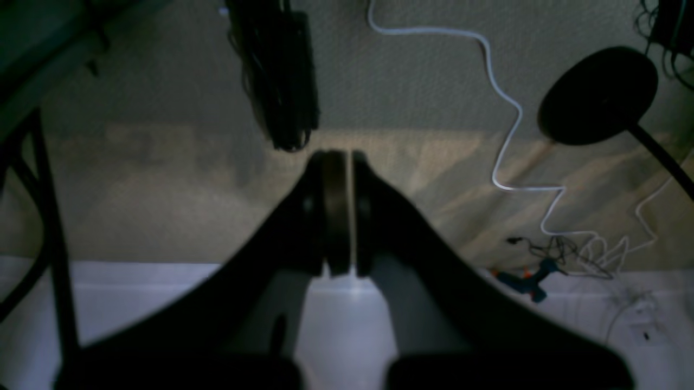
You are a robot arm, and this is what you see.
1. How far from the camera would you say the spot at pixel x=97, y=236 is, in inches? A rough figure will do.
39
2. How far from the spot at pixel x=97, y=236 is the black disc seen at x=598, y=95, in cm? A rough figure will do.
145
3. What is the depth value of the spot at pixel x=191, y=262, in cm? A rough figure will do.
110
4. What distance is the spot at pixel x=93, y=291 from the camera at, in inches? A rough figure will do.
42
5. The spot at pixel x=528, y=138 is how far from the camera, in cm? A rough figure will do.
71
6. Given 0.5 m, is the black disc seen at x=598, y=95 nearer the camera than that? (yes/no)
No
